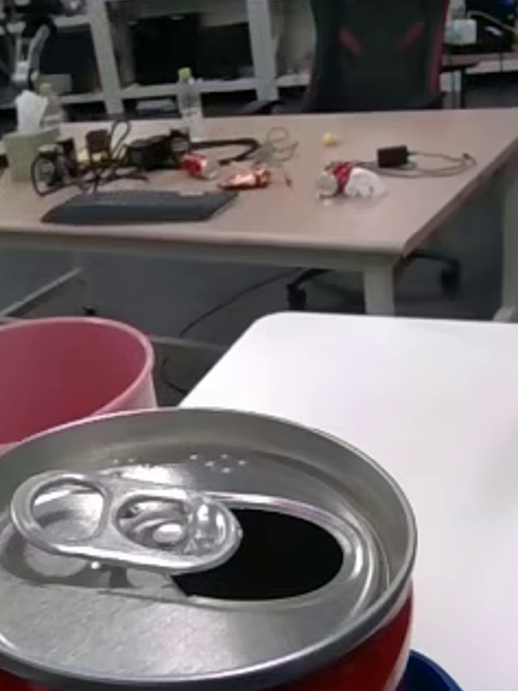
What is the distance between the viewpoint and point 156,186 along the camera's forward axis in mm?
2081

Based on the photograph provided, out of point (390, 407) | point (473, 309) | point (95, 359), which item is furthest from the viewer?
point (473, 309)

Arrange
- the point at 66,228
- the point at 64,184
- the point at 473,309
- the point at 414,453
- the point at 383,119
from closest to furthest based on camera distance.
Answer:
the point at 414,453 < the point at 66,228 < the point at 64,184 < the point at 383,119 < the point at 473,309

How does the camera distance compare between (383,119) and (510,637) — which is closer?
(510,637)

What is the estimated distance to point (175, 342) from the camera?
9.229 ft

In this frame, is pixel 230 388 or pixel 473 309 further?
pixel 473 309

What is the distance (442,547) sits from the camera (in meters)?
0.65

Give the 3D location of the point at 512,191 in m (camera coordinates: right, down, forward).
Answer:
(0.691, -0.421, 2.428)

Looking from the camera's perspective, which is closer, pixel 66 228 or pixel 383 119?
pixel 66 228

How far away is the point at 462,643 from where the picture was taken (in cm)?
56.0

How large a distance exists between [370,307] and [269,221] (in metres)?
0.28

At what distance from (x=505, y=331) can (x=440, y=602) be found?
1.458 feet

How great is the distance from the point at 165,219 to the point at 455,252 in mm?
2016

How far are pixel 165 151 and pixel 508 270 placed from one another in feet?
3.44

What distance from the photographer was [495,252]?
3531mm

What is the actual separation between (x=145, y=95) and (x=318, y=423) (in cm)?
704.1

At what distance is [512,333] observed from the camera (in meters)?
0.96

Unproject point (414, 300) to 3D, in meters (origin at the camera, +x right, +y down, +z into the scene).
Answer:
(0.565, -0.162, 3.216)

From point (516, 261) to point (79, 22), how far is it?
227.47 inches

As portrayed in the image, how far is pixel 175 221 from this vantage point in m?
1.83

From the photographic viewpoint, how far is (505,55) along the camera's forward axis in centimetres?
345.2

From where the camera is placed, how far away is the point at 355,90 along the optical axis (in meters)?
3.18

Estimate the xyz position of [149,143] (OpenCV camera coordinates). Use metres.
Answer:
(-0.287, -0.527, 2.246)
